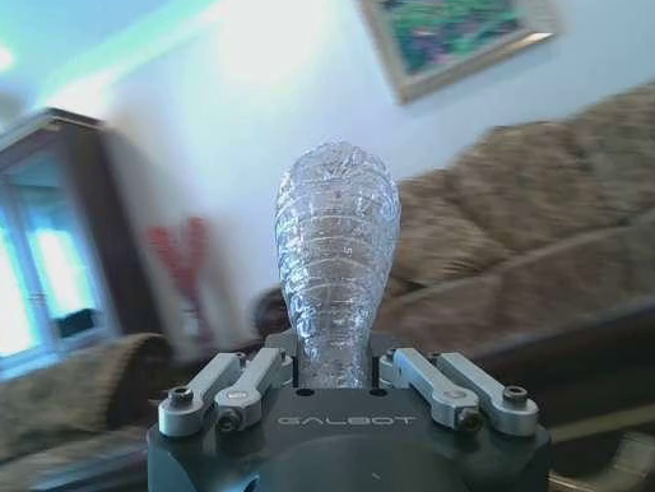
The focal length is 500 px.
Q: What distance separates pixel x=125, y=200 from the camera? Use m.
A: 2.92 metres
Q: Less than 0.3 metres between the lens and pixel x=586, y=467?
A: No
Q: What is the direct line distance between pixel x=586, y=467 and pixel x=125, y=200? Use m.
A: 2.87 metres
Q: Pixel x=399, y=117 or pixel x=161, y=68: which one is farther away from the camera?
A: Pixel x=161, y=68
